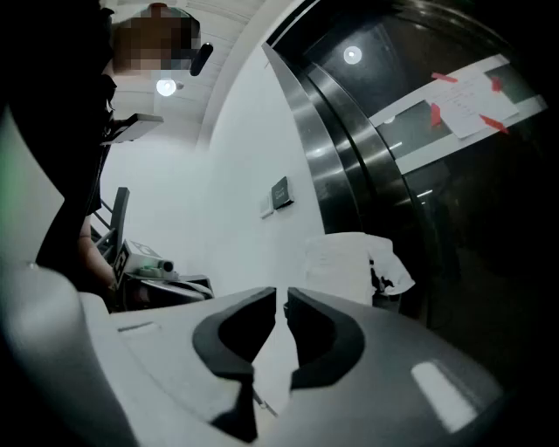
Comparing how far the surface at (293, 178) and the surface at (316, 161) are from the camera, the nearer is the surface at (316, 161).
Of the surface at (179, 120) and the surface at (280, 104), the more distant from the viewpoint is the surface at (179, 120).
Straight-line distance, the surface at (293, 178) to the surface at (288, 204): 3.3in.
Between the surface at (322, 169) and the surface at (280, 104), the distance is 19.8in.
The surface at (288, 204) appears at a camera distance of 16.3in.
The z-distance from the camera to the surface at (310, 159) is 11.3in.
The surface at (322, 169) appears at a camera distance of 10.3in.
